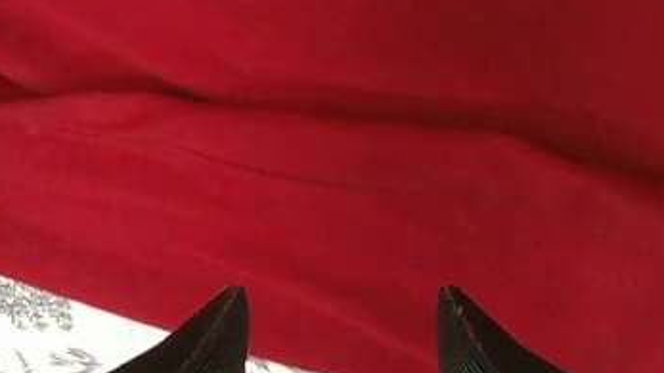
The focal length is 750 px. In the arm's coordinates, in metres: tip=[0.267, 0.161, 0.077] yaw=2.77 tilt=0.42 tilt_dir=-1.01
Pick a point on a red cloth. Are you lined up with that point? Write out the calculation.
Red cloth: at (343, 23)
Going straight down, the gripper lands at: (424, 143)
Error right in the image ≈ -0.023 m
Error up in the image ≈ 0.029 m
Image right, in the arm's axes = (cos(yaw), sin(yaw)) = (cos(2.77), sin(2.77)) = (-0.932, 0.363)
Image up, in the arm's axes = (-sin(yaw), cos(yaw)) = (-0.363, -0.932)
Move = error right · image right + error up · image up = -0.023 · (-0.932, 0.363) + 0.029 · (-0.363, -0.932) = (0.011, -0.035) m
Goal = tip + move = (0.267, 0.161) + (0.011, -0.035) = (0.278, 0.126) m
Length of the move = √(0.011² + (-0.035)²) = 0.037 m
Lined up (within 0.02 m)? 0.037 ≥ 0.02, so no
